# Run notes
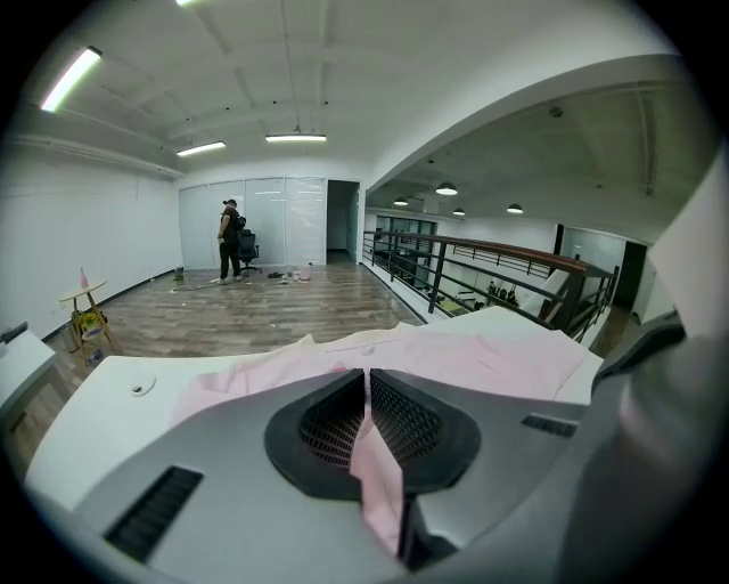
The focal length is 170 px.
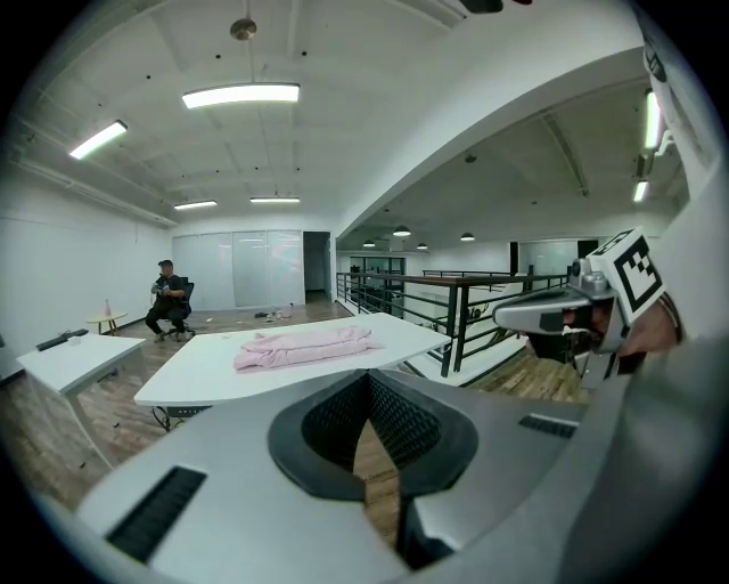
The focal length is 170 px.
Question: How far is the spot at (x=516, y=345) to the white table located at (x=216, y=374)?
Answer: 8.7 ft

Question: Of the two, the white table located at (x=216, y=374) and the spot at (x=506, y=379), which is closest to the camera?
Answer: The white table located at (x=216, y=374)

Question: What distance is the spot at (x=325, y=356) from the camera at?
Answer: 1.8 ft

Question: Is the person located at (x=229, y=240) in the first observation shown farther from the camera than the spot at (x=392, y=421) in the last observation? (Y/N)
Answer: Y

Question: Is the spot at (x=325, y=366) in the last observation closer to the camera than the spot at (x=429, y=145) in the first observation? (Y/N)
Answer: Y

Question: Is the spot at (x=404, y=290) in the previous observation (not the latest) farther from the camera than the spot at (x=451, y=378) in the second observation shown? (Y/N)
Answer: Y

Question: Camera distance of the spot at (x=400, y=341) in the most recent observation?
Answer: 2.0 ft

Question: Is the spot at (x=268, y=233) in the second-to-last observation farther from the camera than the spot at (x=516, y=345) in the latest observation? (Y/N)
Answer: Y

